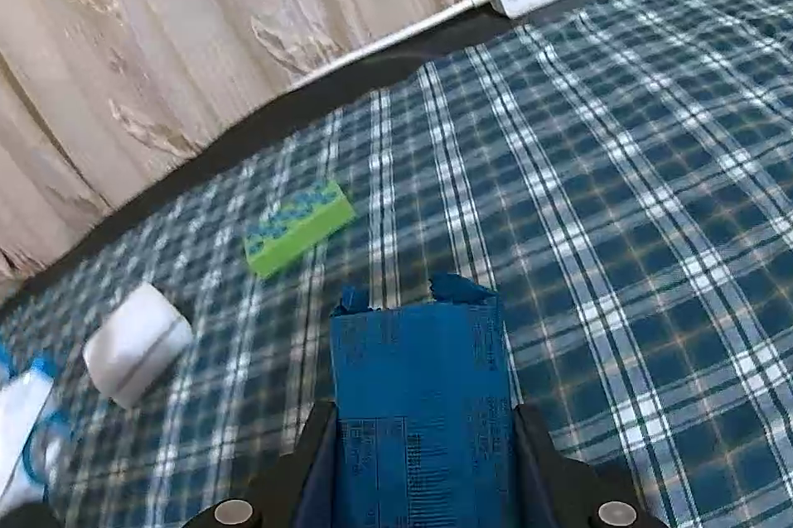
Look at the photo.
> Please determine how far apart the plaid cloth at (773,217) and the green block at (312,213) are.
~20.6cm
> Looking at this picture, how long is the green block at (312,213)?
~6.0cm
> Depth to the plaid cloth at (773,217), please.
~14.5cm
